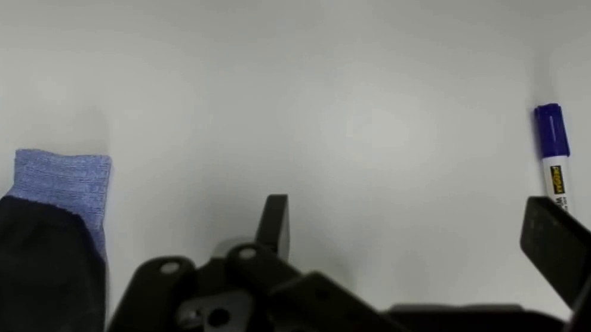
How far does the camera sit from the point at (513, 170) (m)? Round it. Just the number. 0.30
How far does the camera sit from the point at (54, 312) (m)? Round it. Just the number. 0.31
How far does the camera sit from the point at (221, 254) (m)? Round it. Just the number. 0.32
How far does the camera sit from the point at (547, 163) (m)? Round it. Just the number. 0.30
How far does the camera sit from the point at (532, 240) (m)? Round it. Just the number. 0.15
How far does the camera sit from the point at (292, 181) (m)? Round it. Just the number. 0.32
